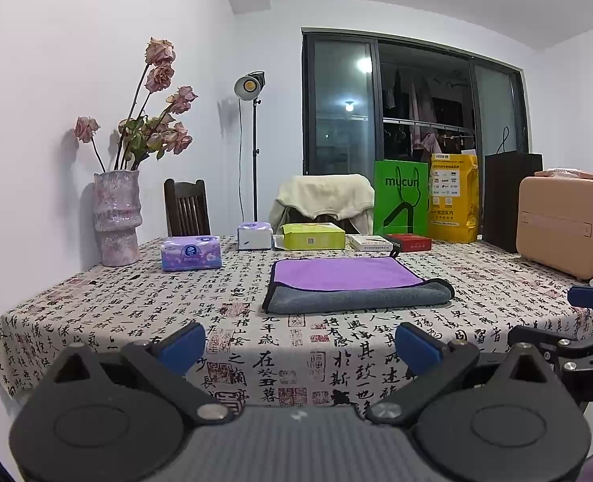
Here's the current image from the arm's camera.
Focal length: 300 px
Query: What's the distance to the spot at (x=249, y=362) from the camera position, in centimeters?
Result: 33 centimeters.
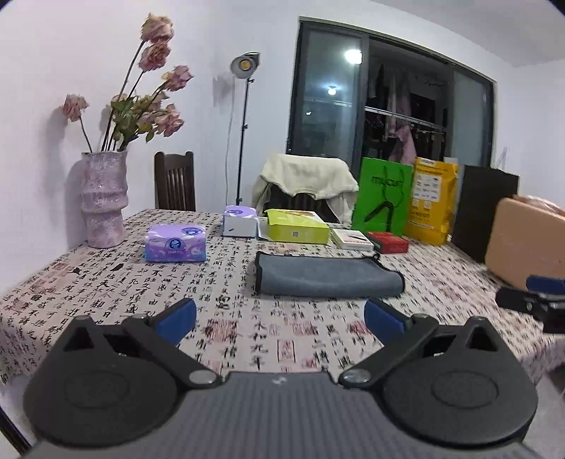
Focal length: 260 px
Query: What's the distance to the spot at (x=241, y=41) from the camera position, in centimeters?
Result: 189 centimeters.
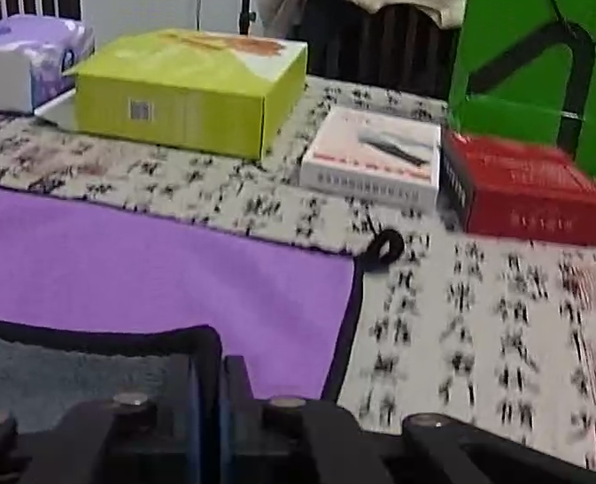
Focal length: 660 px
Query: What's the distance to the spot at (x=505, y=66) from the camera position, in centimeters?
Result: 55 centimeters.
